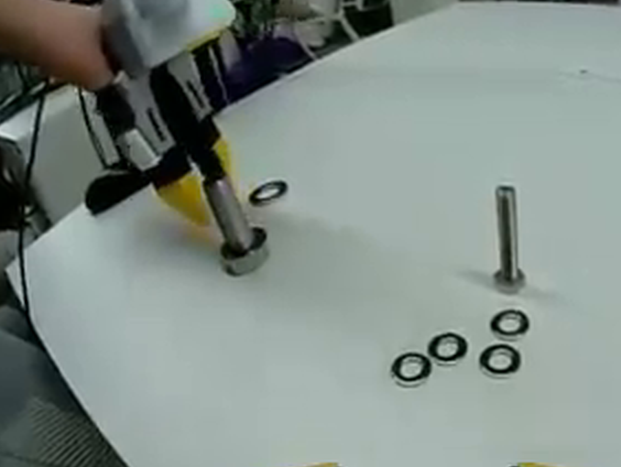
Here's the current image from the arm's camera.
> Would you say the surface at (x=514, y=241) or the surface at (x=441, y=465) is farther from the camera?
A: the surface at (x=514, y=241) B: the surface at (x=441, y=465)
A
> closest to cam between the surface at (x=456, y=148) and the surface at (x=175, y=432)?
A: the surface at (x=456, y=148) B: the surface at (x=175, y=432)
B
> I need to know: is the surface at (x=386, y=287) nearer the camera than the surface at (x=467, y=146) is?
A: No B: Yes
B
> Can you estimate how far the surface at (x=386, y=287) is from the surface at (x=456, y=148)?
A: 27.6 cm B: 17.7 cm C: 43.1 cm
B
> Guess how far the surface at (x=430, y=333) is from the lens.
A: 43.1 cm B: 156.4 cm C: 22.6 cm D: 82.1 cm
C
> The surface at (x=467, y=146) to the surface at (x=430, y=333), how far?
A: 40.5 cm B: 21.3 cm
B
